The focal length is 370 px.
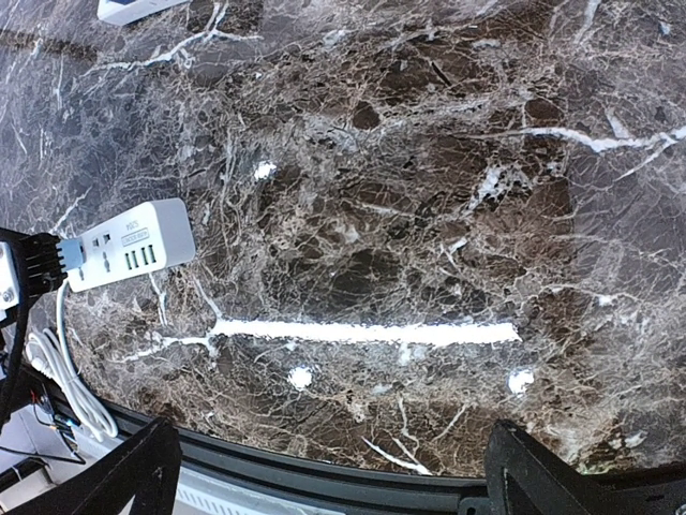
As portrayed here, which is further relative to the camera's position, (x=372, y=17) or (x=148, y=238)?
(x=148, y=238)

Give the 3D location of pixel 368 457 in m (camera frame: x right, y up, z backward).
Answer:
(0.026, -0.145, -0.241)

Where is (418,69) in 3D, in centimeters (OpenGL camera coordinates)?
(4.7, 10.4, -18.0)

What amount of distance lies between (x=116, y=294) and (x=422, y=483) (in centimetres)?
31.4

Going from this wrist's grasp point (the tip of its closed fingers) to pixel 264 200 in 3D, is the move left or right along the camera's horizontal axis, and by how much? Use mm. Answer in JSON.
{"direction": "left", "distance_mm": 44}

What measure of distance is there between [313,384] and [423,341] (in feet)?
0.278

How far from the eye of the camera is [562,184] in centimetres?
16.5

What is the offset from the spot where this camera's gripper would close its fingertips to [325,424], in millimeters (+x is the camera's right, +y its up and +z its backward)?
(-6, -68, -155)

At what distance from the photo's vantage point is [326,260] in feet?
0.731

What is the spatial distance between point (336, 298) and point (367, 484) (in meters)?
0.154

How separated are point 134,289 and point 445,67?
0.300 m

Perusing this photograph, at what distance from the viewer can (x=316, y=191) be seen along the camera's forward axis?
21.6 centimetres

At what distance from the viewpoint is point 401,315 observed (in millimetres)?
212

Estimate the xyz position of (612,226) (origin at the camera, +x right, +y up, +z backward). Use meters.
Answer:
(0.150, 0.017, -0.157)

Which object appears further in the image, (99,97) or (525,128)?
(99,97)

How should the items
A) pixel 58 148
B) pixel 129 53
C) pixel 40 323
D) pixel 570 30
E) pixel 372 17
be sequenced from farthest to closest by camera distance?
pixel 40 323 > pixel 58 148 > pixel 129 53 > pixel 372 17 > pixel 570 30

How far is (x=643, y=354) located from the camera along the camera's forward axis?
0.159 m

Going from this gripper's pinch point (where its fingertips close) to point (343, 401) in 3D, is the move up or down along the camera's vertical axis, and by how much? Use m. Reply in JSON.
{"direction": "down", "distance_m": 0.046}

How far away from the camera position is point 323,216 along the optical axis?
0.715 feet

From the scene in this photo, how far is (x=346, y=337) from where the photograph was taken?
0.748ft

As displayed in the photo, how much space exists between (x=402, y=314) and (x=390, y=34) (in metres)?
0.163

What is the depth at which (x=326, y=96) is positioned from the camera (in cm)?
20.2

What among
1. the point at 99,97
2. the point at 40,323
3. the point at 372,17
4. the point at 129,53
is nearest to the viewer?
the point at 372,17

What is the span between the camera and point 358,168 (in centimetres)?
20.4

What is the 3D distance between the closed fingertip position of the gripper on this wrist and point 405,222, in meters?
0.135

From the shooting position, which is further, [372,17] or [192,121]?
[192,121]

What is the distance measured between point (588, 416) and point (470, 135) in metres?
0.187
